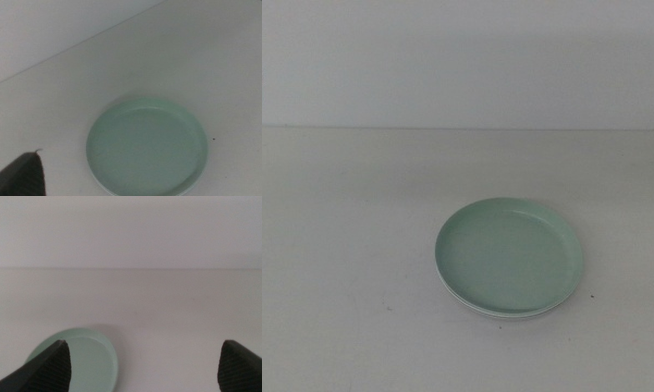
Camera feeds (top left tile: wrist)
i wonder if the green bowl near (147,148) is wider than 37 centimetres No.
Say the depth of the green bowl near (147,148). 61.7 centimetres.
